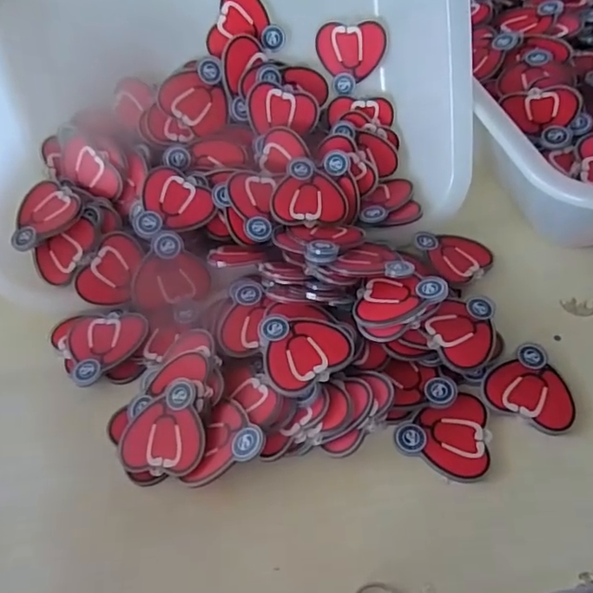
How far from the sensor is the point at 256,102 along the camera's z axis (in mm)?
397

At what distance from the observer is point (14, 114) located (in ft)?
1.30

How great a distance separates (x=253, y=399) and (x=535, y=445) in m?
0.16

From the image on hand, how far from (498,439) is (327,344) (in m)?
0.11

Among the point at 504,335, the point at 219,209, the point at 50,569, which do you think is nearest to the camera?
the point at 50,569

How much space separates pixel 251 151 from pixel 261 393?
18.3cm

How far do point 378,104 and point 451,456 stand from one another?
0.26 metres

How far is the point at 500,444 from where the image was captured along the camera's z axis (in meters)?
0.30

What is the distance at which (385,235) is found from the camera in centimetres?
38.5

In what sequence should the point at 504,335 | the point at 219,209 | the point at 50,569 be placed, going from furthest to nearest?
the point at 219,209, the point at 504,335, the point at 50,569

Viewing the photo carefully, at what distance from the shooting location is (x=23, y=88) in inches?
15.74

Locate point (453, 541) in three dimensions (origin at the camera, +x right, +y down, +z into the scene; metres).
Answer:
(0.080, 0.125, 0.279)

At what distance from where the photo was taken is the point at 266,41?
0.40 metres

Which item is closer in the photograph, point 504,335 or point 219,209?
point 504,335

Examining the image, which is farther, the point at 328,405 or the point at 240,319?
the point at 240,319

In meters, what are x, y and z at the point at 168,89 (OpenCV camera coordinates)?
(-0.089, -0.143, 0.389)

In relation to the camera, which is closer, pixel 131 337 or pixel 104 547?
pixel 104 547

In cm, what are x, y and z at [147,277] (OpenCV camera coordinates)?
(-9.9, -1.3, 37.1)

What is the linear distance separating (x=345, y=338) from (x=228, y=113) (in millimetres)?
190

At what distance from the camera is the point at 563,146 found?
0.36 meters

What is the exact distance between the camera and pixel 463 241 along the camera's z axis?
1.269 ft

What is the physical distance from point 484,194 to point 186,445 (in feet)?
0.91

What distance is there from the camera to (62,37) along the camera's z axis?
1.333 ft
